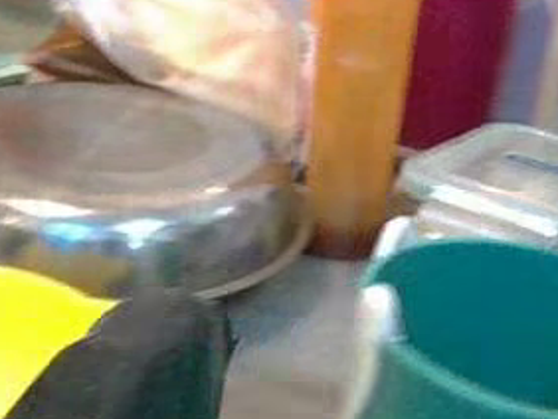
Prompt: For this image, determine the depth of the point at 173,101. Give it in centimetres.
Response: ~41.6 centimetres.

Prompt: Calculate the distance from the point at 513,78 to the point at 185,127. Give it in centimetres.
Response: ~33.6 centimetres.

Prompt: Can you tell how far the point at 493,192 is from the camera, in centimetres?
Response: ~35.1 centimetres.

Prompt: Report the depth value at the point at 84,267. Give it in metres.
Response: ~0.314 metres.

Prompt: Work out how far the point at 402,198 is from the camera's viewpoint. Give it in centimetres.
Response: ~40.3 centimetres.

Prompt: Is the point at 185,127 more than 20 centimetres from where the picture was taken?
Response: Yes.

